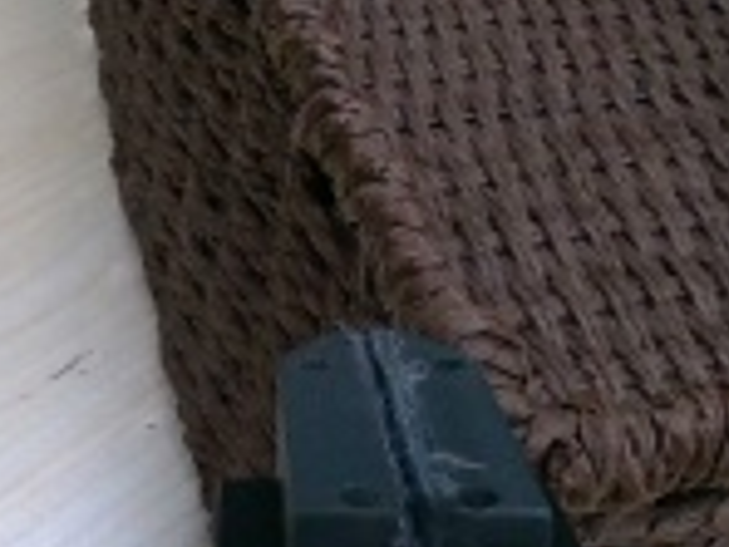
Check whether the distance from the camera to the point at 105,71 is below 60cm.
yes

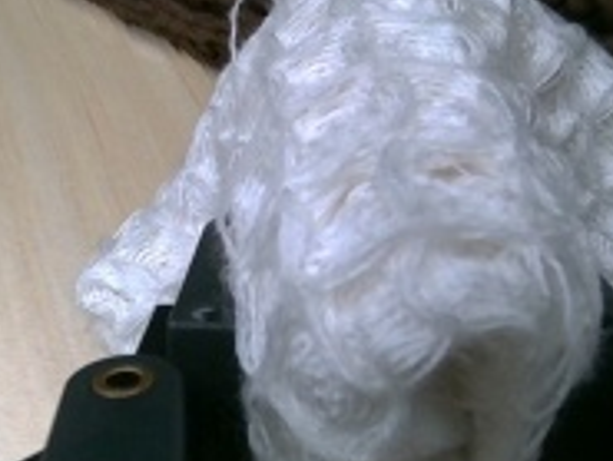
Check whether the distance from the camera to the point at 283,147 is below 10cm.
yes

